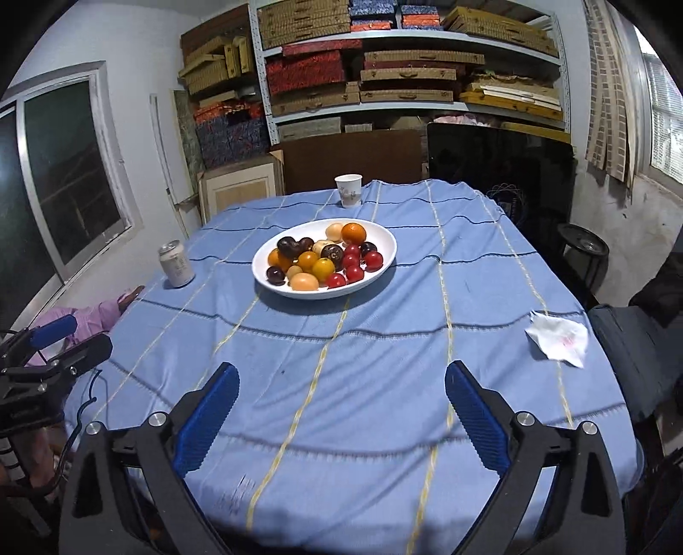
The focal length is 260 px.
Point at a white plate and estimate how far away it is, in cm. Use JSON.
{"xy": [380, 235], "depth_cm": 48.6}
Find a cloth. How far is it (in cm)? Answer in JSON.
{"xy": [345, 486], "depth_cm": 17.8}
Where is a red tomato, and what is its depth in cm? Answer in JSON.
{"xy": [354, 272], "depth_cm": 39.2}
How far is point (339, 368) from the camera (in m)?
0.295
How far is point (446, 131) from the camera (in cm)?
113.1
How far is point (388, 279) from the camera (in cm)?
41.9
